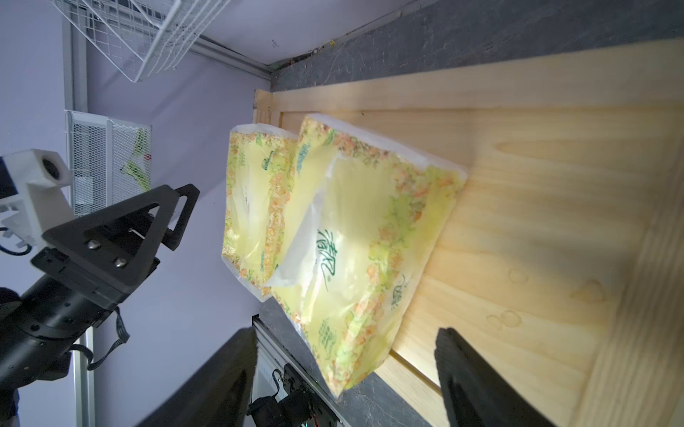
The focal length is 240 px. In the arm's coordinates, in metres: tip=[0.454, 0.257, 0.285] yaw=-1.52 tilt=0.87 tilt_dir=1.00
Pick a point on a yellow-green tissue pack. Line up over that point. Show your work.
Yellow-green tissue pack: pixel (369, 196)
Where the gripper would land: (424, 304)
Gap right in the picture ≈ -0.010 m
Gap up in the picture ≈ 0.057 m
Picture right, in the arm's axes = (cos(yaw), sin(yaw)) = (cos(-1.52), sin(-1.52)) = (0.051, -0.999)
Picture up, in the arm's axes = (-sin(yaw), cos(yaw)) = (0.999, 0.051)
Move = gap right × picture right + gap up × picture up = -0.010 × (0.051, -0.999) + 0.057 × (0.999, 0.051) = (0.056, 0.013) m
Goal = tip + move = (0.454, 0.257) + (0.056, 0.013) = (0.510, 0.270) m
Length of the move = √(0.056² + 0.013²) = 0.057 m
Already lined up (within 0.02 m)? 0.057 ≥ 0.02, so no
